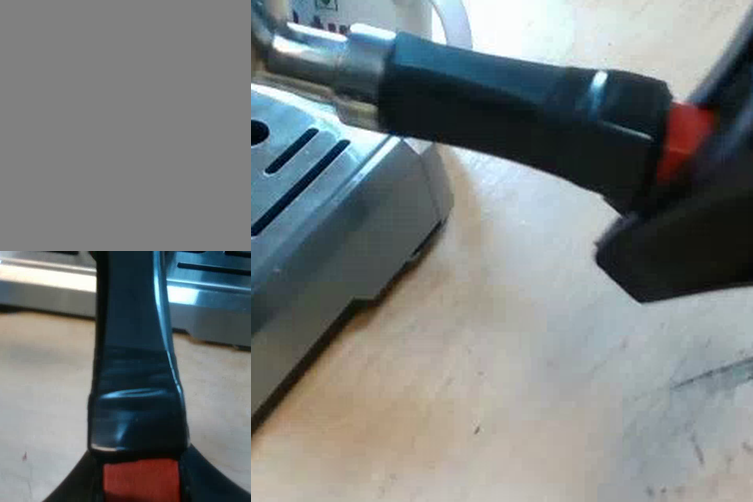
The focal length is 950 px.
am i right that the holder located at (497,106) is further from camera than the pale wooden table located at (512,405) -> no
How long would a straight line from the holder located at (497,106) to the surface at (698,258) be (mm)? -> approx. 61 mm
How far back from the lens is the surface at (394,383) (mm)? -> approx. 383 mm
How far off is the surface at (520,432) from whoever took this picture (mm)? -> approx. 368 mm
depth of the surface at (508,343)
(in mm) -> approx. 400 mm
